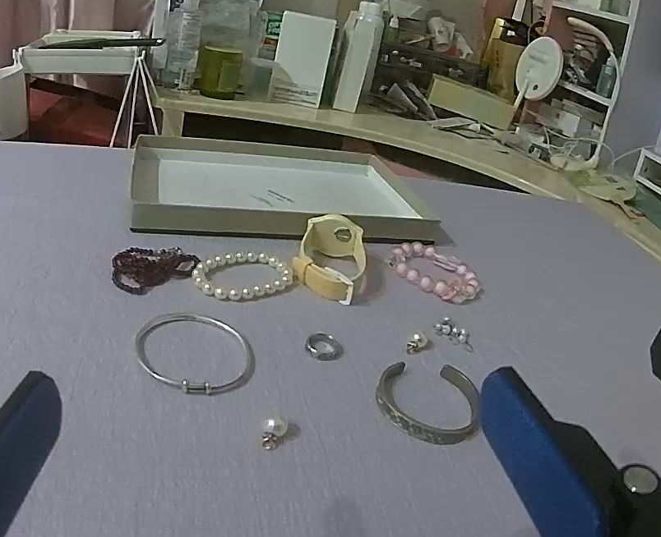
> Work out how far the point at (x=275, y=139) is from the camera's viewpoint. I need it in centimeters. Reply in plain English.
The range from the camera to the point at (x=275, y=139) is 101.4 cm.
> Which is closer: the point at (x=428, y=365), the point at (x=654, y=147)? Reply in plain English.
Looking at the point at (x=428, y=365) and the point at (x=654, y=147), the camera sits closer to the point at (x=428, y=365).
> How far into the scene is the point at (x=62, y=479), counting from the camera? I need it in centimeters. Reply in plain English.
The point at (x=62, y=479) lies at roughly 19.7 cm from the camera.
